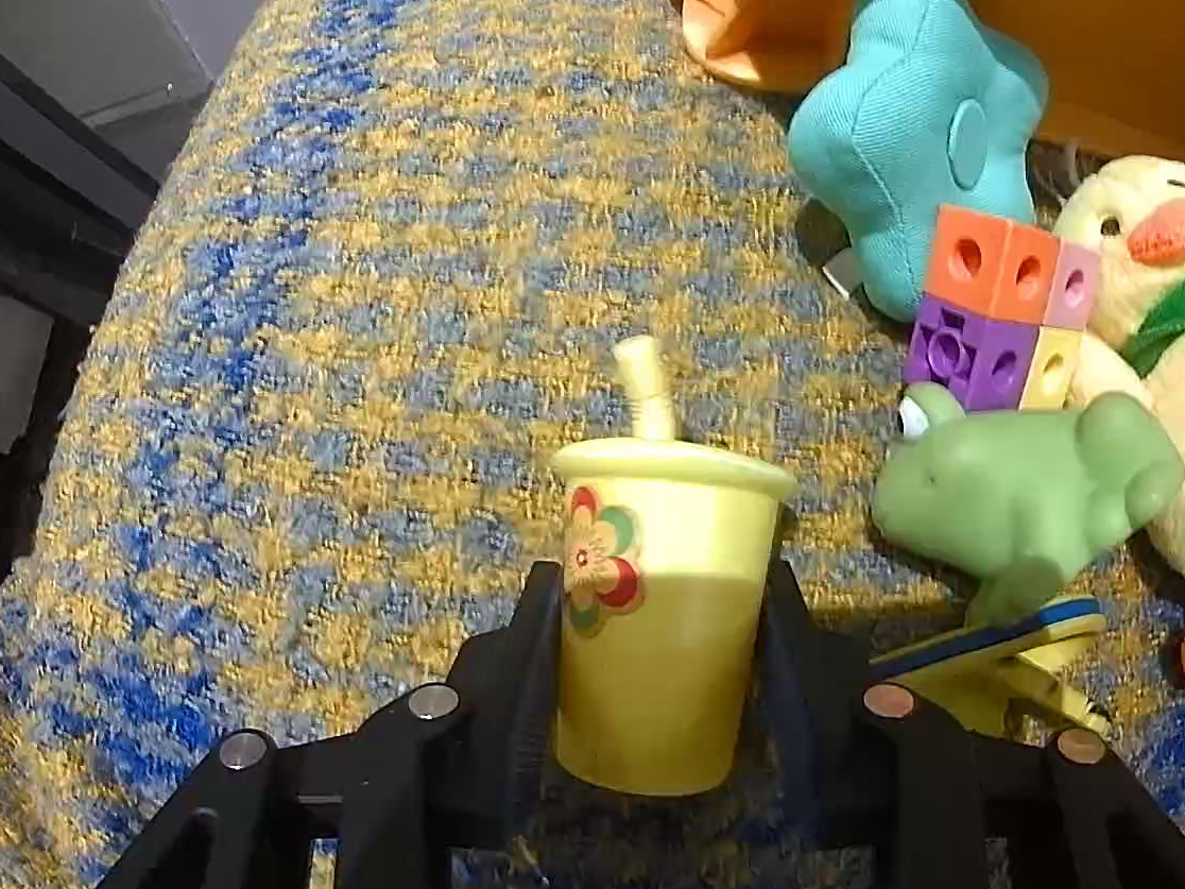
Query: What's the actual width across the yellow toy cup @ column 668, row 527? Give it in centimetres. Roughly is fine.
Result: 3 cm.
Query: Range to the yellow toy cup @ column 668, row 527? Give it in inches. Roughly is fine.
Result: 4 in.
